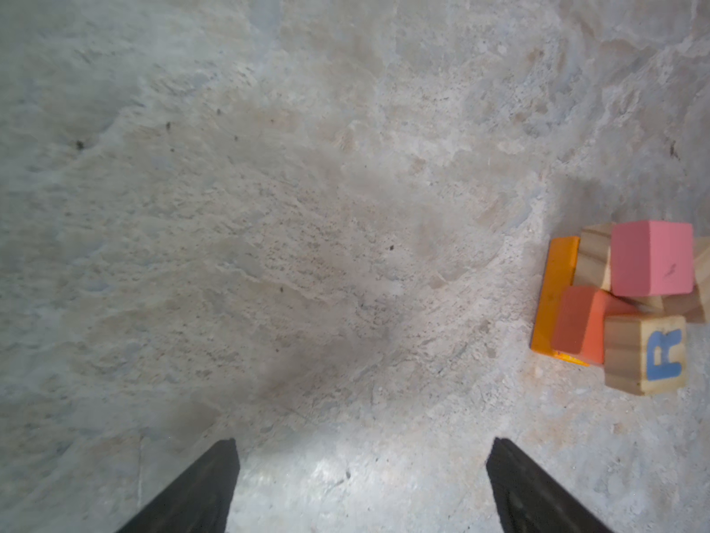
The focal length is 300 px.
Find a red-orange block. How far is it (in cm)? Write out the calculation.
Position in the image: (587, 304)
Edge pixels: (578, 358), (605, 291)
Apparent span = √((605 − 578)² + (358 − 291)²) = 72 px
Real span ≈ 3.1 cm
Depth = focal length × real span / apparent span = 300 × 3.1 / 72 = 12.9 cm
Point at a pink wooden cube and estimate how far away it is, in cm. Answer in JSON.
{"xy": [652, 245], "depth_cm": 12.3}
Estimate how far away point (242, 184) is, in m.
0.110
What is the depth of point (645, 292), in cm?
12.3
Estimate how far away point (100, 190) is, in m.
0.096
